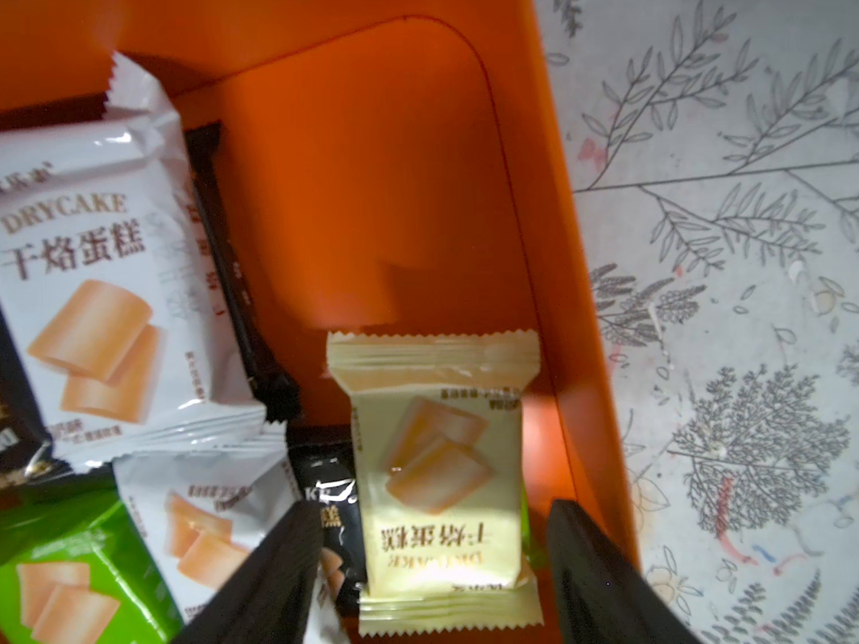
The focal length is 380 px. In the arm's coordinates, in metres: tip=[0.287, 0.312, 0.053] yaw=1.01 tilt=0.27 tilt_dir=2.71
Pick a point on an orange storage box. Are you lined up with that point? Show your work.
Orange storage box: at (369, 74)
Where the gripper would land: (437, 504)
Gap right in the picture ≈ -0.021 m
Gap up in the picture ≈ 0.106 m
Picture right, in the arm's axes = (cos(yaw), sin(yaw)) = (cos(1.01), sin(1.01)) = (0.532, 0.847)
Picture up, in the arm's axes = (-sin(yaw), cos(yaw)) = (-0.847, 0.532)
Move = gap right * picture right + gap up * picture up = -0.021 * (0.532, 0.847) + 0.106 * (-0.847, 0.532) = (-0.101, 0.039) m
Goal = tip + move = (0.287, 0.312) + (-0.101, 0.039) = (0.186, 0.351) m
Distance to move = sqrt((-0.101)^2 + 0.039^2) = 0.108 m
Lined up (within 0.02 m)? 0.108 >= 0.02, so no
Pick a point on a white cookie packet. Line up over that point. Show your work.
White cookie packet: at (206, 503)
Where the gripper would land: (437, 504)
Gap right in the picture ≈ -0.060 m
Gap up in the picture ≈ 0.001 m
Picture right, in the arm's axes = (cos(yaw), sin(yaw)) = (cos(1.01), sin(1.01)) = (0.532, 0.847)
Picture up, in the arm's axes = (-sin(yaw), cos(yaw)) = (-0.847, 0.532)
Move = gap right * picture right + gap up * picture up = -0.060 * (0.532, 0.847) + 0.001 * (-0.847, 0.532) = (-0.033, -0.050) m
Goal = tip + move = (0.287, 0.312) + (-0.033, -0.050) = (0.254, 0.262) m
Distance to move = sqrt((-0.033)^2 + (-0.050)^2) = 0.060 m
Already lined up (within 0.02 m)? 0.060 >= 0.02, so no
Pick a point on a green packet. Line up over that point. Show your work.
Green packet: at (58, 571)
Where the gripper would land: (437, 504)
Gap right in the picture ≈ -0.107 m
Gap up in the picture ≈ -0.023 m
Picture right, in the arm's axes = (cos(yaw), sin(yaw)) = (cos(1.01), sin(1.01)) = (0.532, 0.847)
Picture up, in the arm's axes = (-sin(yaw), cos(yaw)) = (-0.847, 0.532)
Move = gap right * picture right + gap up * picture up = -0.107 * (0.532, 0.847) + (-0.023) * (-0.847, 0.532) = (-0.037, -0.103) m
Goal = tip + move = (0.287, 0.312) + (-0.037, -0.103) = (0.250, 0.209) m
Distance to move = sqrt((-0.037)^2 + (-0.103)^2) = 0.109 m
Already lined up (within 0.02 m)? 0.109 >= 0.02, so no
